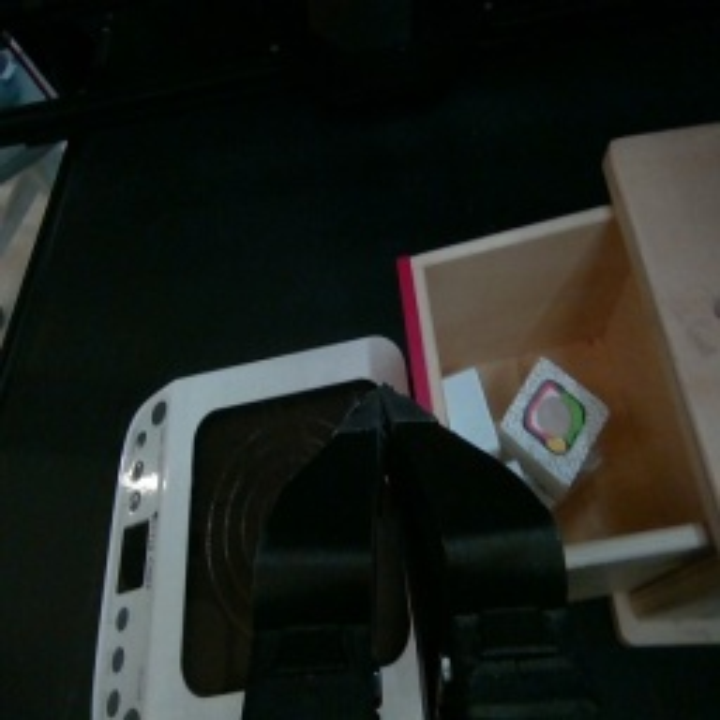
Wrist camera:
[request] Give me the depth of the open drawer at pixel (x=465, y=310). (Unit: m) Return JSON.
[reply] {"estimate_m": 0.242}
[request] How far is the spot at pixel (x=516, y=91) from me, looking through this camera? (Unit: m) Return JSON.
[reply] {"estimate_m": 0.394}
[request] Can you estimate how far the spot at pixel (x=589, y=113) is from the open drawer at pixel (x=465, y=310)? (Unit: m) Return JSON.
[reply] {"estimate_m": 0.229}
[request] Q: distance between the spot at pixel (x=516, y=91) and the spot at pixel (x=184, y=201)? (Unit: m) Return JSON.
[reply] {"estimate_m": 0.309}
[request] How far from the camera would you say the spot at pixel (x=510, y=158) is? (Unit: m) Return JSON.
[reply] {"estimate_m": 0.359}
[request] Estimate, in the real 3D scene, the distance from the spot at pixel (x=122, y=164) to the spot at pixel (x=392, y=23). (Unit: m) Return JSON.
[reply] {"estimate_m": 0.282}
